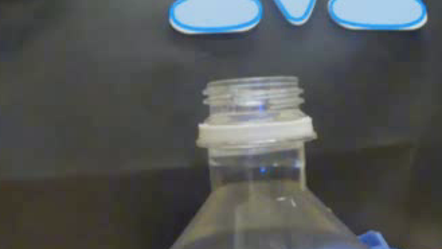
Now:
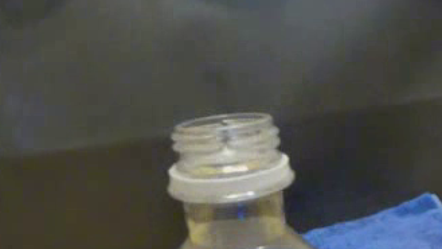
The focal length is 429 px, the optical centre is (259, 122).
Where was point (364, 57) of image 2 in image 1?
[320, 104]
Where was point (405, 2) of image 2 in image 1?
[364, 52]
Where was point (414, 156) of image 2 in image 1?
[360, 199]
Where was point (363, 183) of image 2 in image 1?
hidden
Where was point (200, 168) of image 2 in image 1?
moved
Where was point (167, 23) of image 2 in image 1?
[137, 63]
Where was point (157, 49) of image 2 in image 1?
[127, 87]
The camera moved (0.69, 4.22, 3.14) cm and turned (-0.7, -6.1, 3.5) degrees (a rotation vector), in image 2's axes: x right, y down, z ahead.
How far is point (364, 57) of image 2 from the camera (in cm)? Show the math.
Match in image 1: (320, 104)
Lens distortion: too large to triangulate
Estimated depth: about 42.9 cm
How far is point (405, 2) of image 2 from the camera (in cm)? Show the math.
Match in image 1: (364, 52)
Lens distortion: too large to triangulate
Estimated depth: about 43.0 cm
